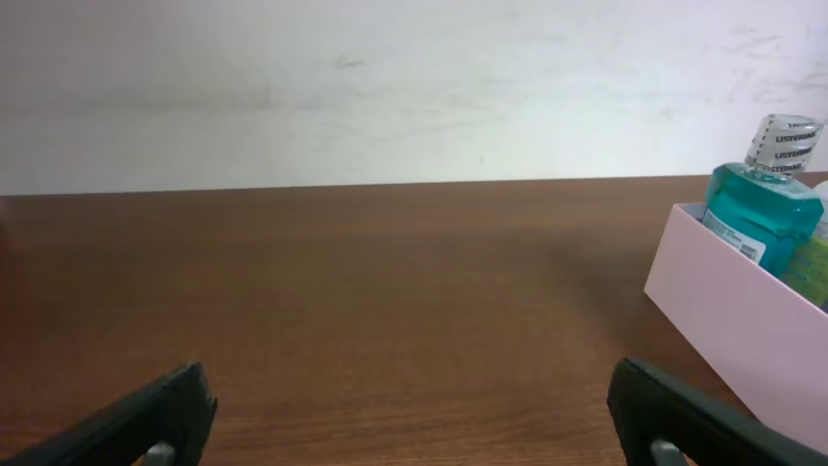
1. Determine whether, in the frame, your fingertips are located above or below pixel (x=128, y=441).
above
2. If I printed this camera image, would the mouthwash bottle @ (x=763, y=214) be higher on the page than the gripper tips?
yes
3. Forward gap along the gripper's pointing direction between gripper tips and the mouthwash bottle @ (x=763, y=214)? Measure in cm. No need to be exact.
19 cm
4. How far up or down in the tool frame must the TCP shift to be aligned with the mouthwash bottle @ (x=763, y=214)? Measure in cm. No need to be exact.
4 cm down
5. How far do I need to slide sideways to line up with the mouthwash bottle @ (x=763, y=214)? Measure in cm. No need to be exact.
24 cm to the right
